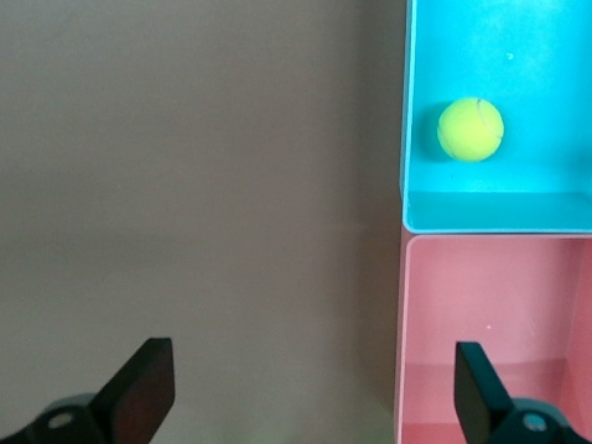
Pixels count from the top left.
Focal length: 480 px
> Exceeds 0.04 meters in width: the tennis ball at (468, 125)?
Yes.
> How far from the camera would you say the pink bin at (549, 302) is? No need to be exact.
59 centimeters or so.
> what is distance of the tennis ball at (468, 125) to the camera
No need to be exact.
Somewhere near 47 centimeters.
